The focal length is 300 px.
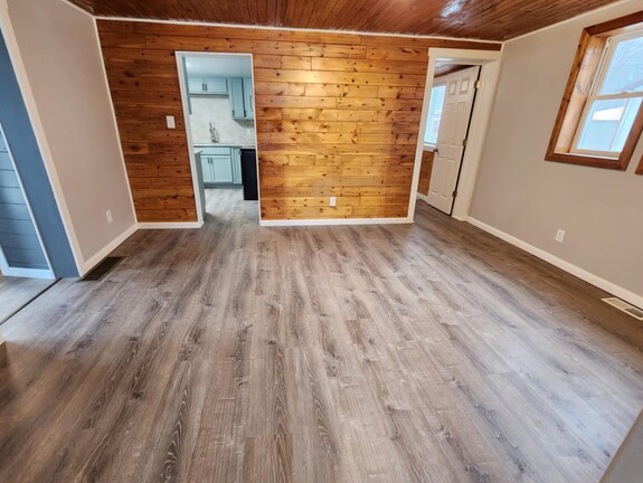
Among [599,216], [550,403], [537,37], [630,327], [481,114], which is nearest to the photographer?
[550,403]

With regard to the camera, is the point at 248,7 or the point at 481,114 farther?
the point at 481,114

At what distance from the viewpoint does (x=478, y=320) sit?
224cm

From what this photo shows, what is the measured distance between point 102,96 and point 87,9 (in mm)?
765

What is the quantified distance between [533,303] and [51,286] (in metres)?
4.00

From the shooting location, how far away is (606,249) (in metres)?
2.73

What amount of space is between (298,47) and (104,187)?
105 inches

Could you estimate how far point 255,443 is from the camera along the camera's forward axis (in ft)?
4.23

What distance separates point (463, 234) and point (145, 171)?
415 centimetres

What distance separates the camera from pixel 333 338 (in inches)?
78.6

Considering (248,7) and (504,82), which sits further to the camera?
(504,82)

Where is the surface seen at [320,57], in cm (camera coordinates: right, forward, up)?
(-2, 359, 216)

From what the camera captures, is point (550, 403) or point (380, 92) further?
point (380, 92)

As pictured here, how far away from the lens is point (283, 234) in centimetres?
386

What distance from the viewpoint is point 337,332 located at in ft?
6.73

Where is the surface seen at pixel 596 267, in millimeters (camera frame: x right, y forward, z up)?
(2469, 2811, -243)

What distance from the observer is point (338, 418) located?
4.69 feet

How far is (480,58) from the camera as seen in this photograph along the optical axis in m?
3.89

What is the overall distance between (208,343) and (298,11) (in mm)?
3084

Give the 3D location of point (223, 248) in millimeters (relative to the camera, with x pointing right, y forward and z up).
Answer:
(-1121, 3340, -88)

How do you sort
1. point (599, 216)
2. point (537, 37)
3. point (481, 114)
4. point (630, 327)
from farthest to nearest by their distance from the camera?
point (481, 114), point (537, 37), point (599, 216), point (630, 327)

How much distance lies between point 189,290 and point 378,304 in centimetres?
158

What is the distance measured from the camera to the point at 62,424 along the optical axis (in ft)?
4.30
